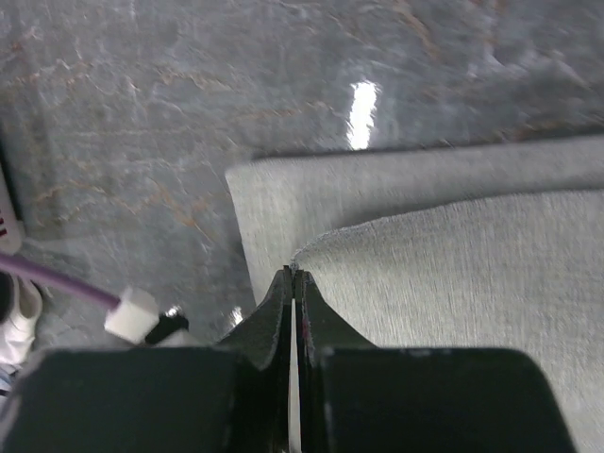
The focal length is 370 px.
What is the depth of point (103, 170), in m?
0.250
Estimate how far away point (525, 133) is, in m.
0.129
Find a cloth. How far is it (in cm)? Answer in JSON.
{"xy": [290, 200], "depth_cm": 18.1}
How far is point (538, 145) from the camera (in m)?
0.128
